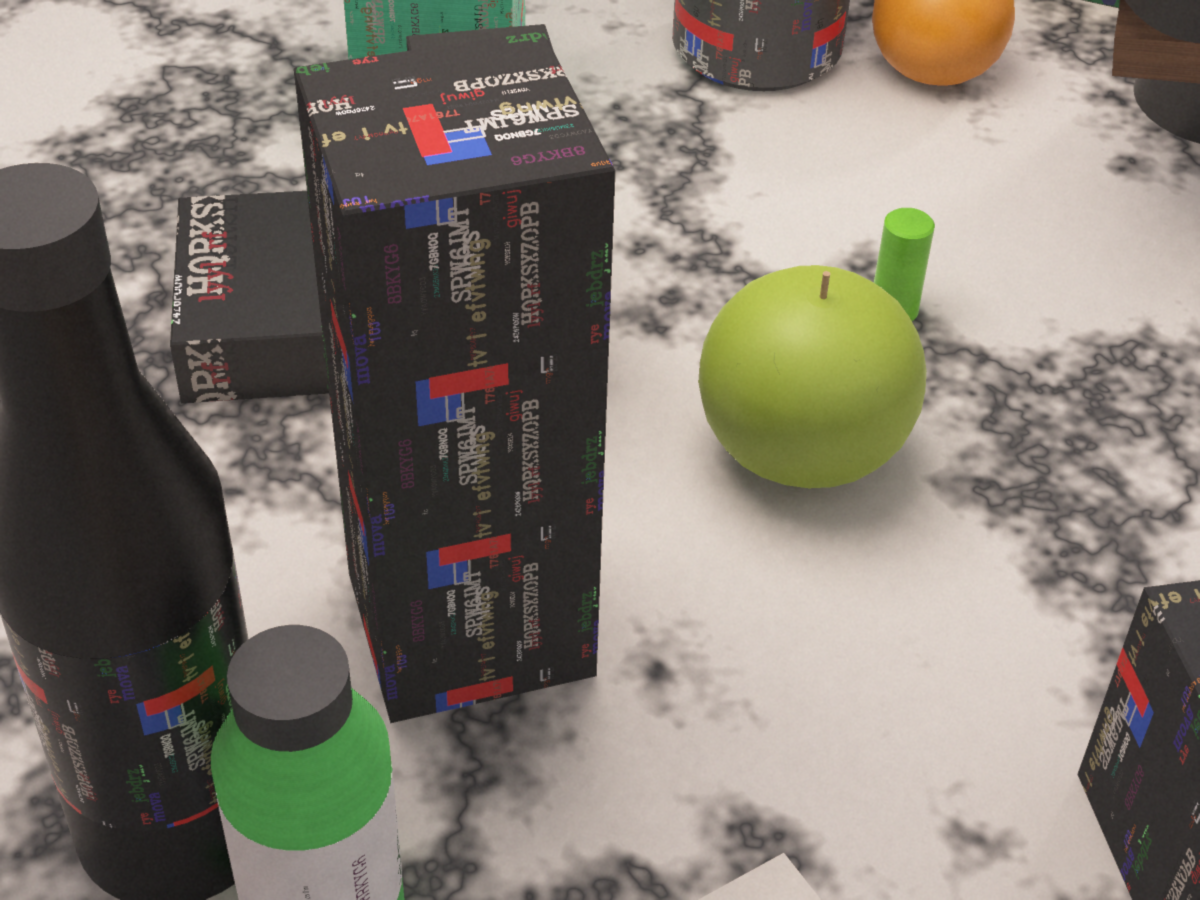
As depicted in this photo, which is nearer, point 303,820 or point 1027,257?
point 303,820

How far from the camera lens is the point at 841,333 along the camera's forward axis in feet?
2.000

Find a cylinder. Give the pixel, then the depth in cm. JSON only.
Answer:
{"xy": [905, 256], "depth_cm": 69.7}

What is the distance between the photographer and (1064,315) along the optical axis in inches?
28.69

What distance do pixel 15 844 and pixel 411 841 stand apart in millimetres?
117

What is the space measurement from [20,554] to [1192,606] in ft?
1.010

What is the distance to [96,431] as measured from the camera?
0.418 metres

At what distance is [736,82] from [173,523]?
46.0cm

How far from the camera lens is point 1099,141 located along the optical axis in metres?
0.814

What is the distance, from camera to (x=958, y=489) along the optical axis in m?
0.659

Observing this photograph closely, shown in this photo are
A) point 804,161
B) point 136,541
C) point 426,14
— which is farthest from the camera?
point 804,161

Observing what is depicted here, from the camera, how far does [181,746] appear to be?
48.3cm

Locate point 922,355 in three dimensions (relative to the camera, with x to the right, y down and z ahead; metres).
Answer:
(0.111, -0.033, 0.632)

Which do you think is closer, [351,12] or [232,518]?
[232,518]

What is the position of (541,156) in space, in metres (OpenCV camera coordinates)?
(-0.014, -0.073, 0.454)

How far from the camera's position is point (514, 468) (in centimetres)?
51.5

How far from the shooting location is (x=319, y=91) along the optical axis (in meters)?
0.472

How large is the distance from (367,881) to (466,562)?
97 millimetres
